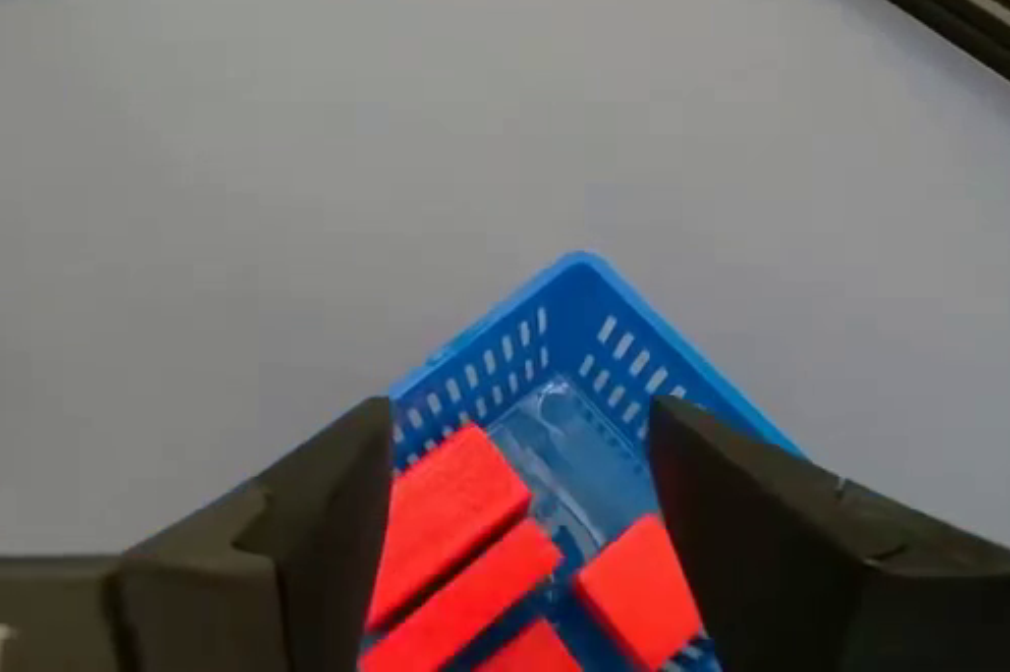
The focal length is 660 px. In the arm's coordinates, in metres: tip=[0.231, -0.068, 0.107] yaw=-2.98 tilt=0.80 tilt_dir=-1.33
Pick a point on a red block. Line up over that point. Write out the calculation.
Red block: at (501, 577)
Going straight down, the gripper lands at: (518, 499)
Offset right in the picture ≈ -0.004 m
Offset up in the picture ≈ -0.020 m
Picture right, in the arm's axes = (cos(yaw), sin(yaw)) = (cos(-2.98), sin(-2.98)) = (-0.987, -0.161)
Picture up, in the arm's axes = (-sin(yaw), cos(yaw)) = (0.161, -0.987)
Move = offset right × picture right + offset up × picture up = -0.004 × (-0.987, -0.161) + (-0.020) × (0.161, -0.987) = (0.001, 0.020) m
Goal = tip + move = (0.231, -0.068) + (0.001, 0.020) = (0.232, -0.048) m
Length of the move = √(0.001² + 0.020²) = 0.02002 m
Lined up already (within 0.02 m)? 0.02002 ≥ 0.02, so no
